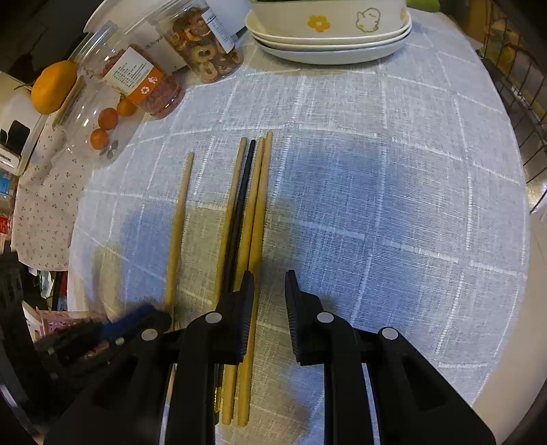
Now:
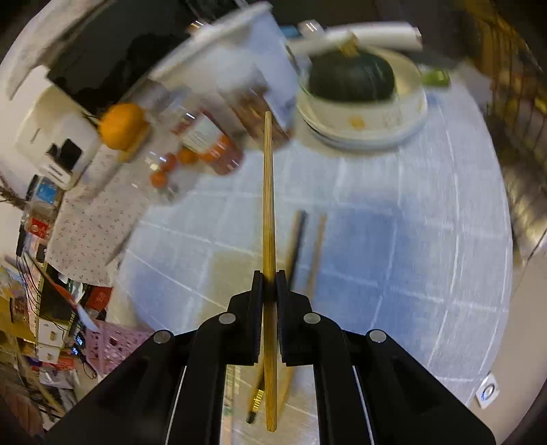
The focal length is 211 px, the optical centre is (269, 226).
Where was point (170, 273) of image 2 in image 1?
[109, 243]
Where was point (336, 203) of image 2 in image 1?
[297, 125]
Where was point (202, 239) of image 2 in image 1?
[136, 195]
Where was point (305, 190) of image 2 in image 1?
[255, 115]
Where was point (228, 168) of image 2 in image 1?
[166, 109]
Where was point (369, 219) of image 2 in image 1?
[345, 144]
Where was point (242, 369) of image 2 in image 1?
hidden
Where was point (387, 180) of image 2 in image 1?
[366, 97]
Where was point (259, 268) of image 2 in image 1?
[198, 223]
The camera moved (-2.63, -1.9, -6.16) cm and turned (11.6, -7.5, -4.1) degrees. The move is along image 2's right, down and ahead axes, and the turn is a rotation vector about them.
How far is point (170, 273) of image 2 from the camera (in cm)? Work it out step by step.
Same point in image 1: (109, 243)
Lens distortion: too large to triangulate
Estimated depth ≈ 29.2 cm
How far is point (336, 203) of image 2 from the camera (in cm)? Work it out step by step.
Same point in image 1: (297, 125)
Lens distortion: too large to triangulate
Estimated depth ≈ 21.9 cm
